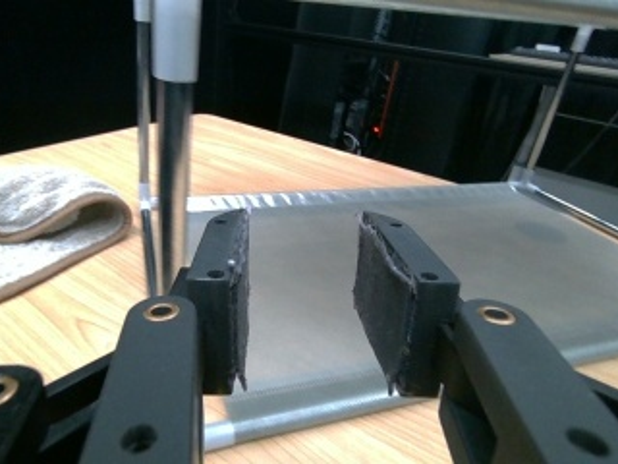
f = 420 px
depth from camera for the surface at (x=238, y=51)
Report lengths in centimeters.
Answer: ~151.3 cm
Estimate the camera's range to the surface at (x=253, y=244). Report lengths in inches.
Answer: ~14.3 in
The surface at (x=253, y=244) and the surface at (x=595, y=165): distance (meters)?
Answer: ~1.687 m
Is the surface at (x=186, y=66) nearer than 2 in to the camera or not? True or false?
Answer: false
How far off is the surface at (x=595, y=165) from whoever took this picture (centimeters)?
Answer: ~162.8 cm
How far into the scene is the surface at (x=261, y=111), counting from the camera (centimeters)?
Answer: ~156.7 cm
